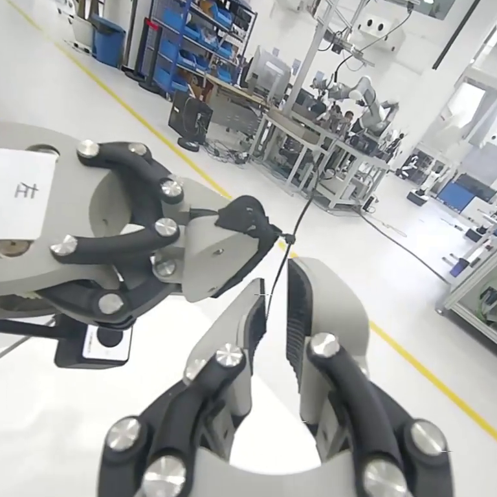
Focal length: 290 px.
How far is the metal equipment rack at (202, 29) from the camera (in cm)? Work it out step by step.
Real size ~ 141.4 cm
Endpoints: (153, 21), (248, 38)
Apparent size = sqrt((248 - 153)**2 + (38 - 21)**2) = 97 px
Distance from the camera = focal length * real size / apparent size = 290 * 141.4 / 97 = 422.7 cm
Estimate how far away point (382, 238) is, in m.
4.02
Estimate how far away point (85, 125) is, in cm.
251.2
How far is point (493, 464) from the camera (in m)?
1.54
